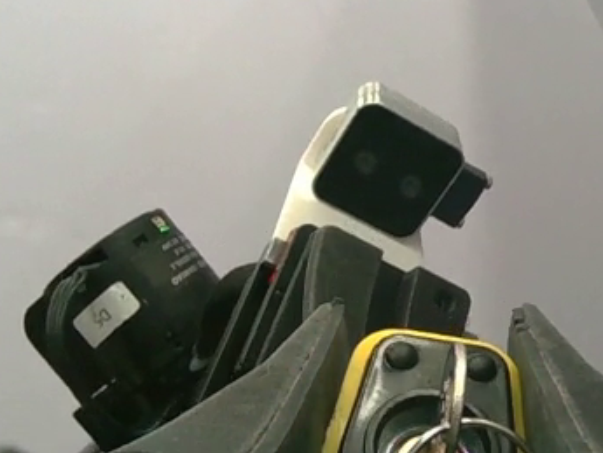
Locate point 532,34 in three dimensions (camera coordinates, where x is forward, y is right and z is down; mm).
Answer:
(834, 263, -220)

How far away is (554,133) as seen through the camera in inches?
32.77

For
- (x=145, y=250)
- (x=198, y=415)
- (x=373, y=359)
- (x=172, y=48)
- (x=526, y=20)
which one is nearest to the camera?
(x=198, y=415)

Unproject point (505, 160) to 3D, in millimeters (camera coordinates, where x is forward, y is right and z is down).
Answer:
(819, 227, -74)

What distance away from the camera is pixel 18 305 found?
2.332 ft

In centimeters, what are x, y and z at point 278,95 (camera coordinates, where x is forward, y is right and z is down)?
(77.2, -2.0, -13.1)

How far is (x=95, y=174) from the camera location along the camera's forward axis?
0.73 m

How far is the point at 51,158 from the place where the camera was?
732 millimetres

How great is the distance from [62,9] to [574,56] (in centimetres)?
54.1

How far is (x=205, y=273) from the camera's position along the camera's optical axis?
31.2 cm

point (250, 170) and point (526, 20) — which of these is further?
point (526, 20)

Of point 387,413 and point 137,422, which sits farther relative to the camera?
point 137,422

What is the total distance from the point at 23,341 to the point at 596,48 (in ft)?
2.21

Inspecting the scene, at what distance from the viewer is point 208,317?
0.30m

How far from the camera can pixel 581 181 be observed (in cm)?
83.4

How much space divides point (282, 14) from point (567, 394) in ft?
2.39

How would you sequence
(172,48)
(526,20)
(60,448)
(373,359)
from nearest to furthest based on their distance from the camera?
1. (373,359)
2. (60,448)
3. (172,48)
4. (526,20)

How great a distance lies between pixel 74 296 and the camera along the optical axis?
291mm

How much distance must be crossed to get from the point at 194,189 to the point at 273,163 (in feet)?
0.26

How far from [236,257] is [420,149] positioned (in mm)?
507

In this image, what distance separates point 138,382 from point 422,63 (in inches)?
23.33

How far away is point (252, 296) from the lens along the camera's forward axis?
0.792ft

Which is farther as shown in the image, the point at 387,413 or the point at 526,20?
the point at 526,20
